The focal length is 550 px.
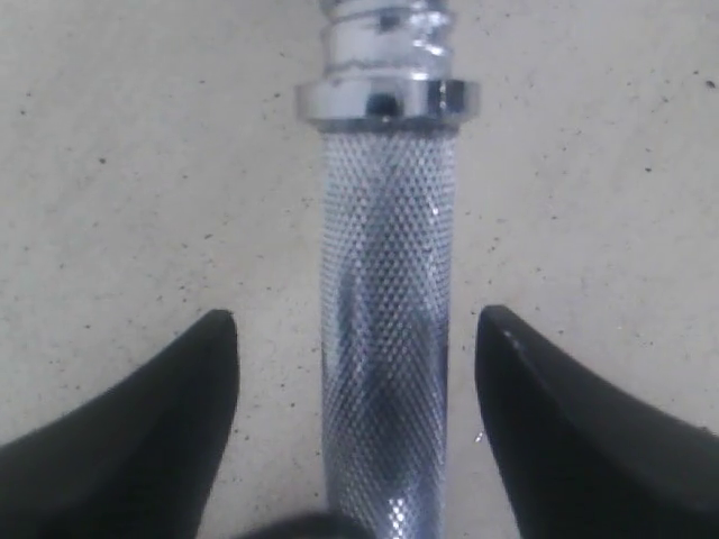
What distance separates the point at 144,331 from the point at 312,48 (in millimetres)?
87

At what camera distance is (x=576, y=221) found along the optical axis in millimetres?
152

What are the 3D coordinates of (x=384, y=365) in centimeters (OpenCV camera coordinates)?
(0.5, 2.1, 9.6)

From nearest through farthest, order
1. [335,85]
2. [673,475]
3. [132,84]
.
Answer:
1. [673,475]
2. [335,85]
3. [132,84]

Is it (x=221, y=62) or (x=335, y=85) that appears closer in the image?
(x=335, y=85)

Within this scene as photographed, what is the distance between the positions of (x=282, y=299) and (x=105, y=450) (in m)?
0.08

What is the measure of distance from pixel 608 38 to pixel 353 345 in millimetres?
107

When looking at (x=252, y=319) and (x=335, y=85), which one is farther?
(x=252, y=319)

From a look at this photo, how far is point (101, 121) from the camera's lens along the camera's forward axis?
14.0 cm

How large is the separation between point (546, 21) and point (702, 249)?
7.6 cm

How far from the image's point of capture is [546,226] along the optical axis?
0.15 m

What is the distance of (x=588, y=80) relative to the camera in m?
0.14

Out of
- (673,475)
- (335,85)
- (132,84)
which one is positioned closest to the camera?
(673,475)

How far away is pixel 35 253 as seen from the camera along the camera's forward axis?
5.71 inches

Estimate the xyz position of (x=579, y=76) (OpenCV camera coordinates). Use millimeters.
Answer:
(58, -44, 145)

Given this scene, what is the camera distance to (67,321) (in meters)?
0.15

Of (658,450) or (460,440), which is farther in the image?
(460,440)

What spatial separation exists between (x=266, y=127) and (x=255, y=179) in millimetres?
14

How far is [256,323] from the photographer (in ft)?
0.50

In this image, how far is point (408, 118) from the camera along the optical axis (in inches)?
3.44

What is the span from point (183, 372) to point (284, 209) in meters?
0.06

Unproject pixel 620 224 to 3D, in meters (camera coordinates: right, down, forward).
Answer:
(0.072, -0.006, 0.153)

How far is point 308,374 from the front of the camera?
0.510ft
